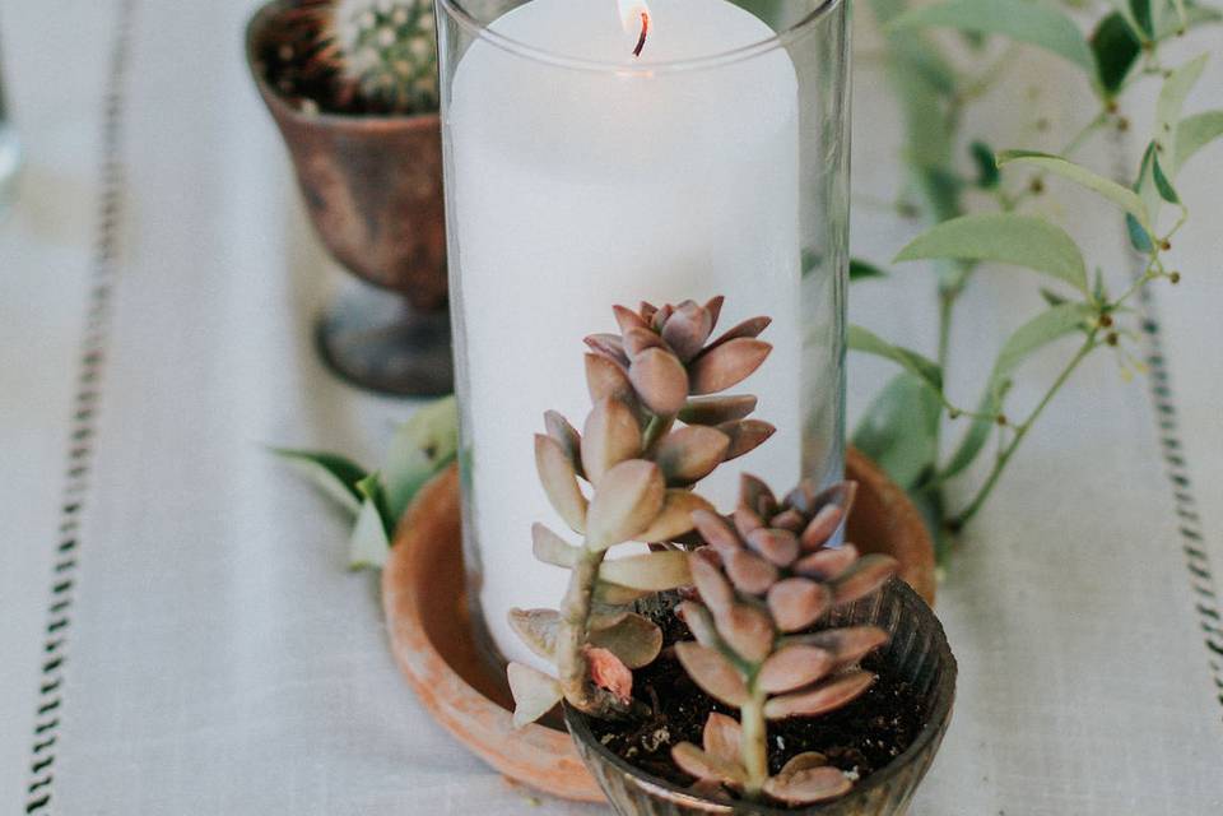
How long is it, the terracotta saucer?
0.163 m

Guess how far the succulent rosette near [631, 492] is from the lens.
0.510 m

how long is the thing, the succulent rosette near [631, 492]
0.110 m

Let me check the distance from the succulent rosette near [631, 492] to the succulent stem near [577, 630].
0.044 m

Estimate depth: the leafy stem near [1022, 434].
0.685 m

